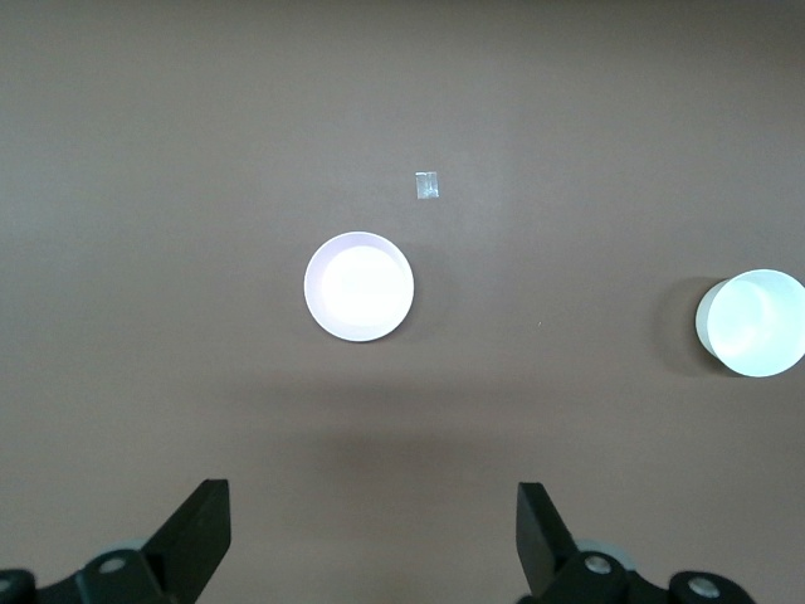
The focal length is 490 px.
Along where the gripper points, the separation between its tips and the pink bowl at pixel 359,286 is forty-one centimetres.
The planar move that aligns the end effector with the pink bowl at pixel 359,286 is five centimetres to the left and five centimetres up.
